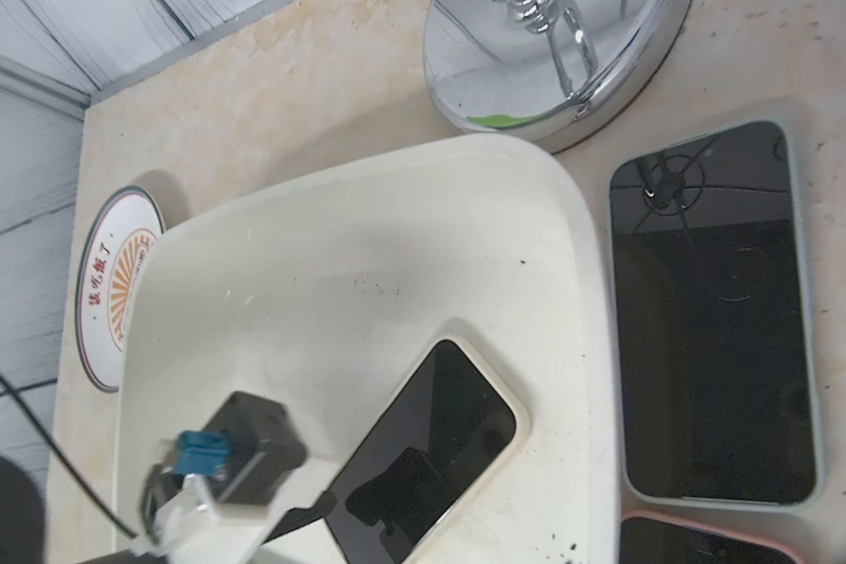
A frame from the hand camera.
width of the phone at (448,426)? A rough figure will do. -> Roughly 7 cm.
